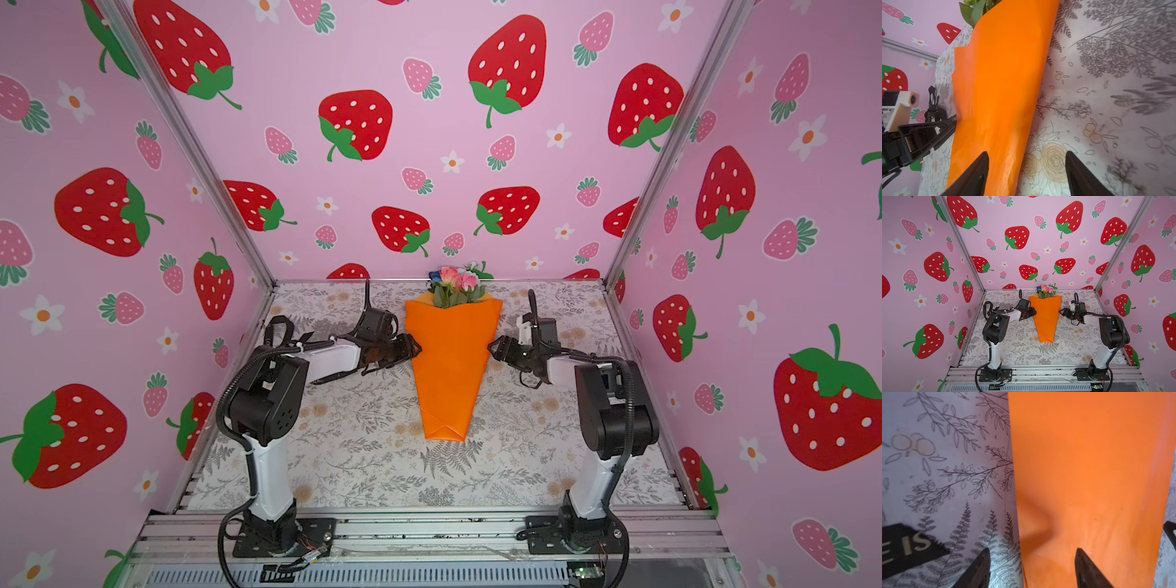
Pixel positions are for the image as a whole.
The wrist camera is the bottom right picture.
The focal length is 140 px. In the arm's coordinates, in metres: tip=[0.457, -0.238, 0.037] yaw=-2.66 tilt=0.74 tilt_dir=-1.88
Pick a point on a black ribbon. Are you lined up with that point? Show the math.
Black ribbon: pixel (883, 552)
Spot straight below the gripper: (1015, 542)
Error right in the image ≈ -0.077 m
Error up in the image ≈ 0.013 m (measured parallel to the ground, though from here the point appears below the landing spot)
Image right, in the arm's axes = (cos(yaw), sin(yaw)) = (cos(-2.66), sin(-2.66)) = (-0.886, -0.463)
Image up, in the arm's axes = (-sin(yaw), cos(yaw)) = (0.463, -0.886)
Move = error right × image right + error up × image up = -0.077 × (-0.886, -0.463) + 0.013 × (0.463, -0.886) = (0.074, 0.024) m
Goal = tip + move = (0.457, -0.238) + (0.074, 0.024) = (0.531, -0.214) m
Length of the move = √(0.074² + 0.024²) = 0.078 m
Lined up (within 0.02 m)? 0.078 ≥ 0.02, so no
